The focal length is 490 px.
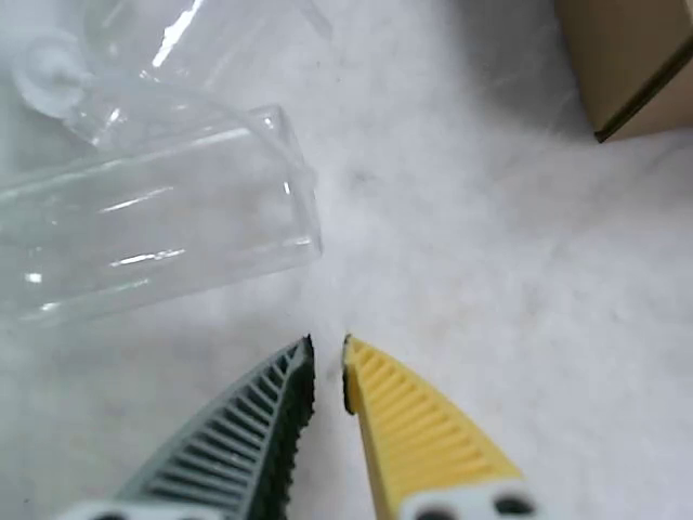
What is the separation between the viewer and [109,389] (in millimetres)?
180

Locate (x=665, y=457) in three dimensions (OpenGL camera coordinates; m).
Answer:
(0.099, -0.060, -0.152)

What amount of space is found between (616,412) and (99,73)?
0.223 m

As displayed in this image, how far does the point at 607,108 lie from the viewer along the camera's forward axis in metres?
0.160

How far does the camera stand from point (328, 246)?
17.6cm

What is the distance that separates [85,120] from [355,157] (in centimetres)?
10.8

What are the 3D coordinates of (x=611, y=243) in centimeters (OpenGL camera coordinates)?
(8.8, 0.7, -16.3)

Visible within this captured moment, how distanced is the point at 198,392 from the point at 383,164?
0.106m

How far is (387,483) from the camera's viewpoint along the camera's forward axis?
8.8 cm

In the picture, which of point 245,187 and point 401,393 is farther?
point 245,187

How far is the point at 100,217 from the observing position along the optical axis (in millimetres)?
188

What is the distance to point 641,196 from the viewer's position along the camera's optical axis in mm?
164

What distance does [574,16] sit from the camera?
0.168 m

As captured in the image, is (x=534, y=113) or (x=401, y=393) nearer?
(x=401, y=393)

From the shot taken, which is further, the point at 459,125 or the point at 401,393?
the point at 459,125

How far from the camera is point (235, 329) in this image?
0.176 metres

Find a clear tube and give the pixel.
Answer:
(164,217)

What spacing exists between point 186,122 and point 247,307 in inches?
2.95
